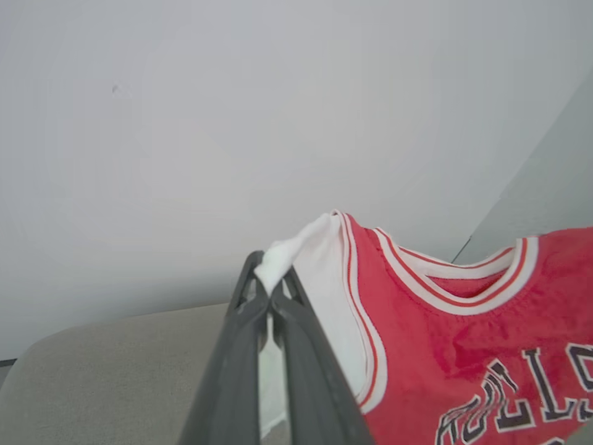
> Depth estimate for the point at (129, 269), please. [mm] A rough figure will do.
556mm
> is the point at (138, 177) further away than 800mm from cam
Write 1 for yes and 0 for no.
0
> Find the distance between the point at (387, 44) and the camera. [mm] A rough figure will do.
417mm
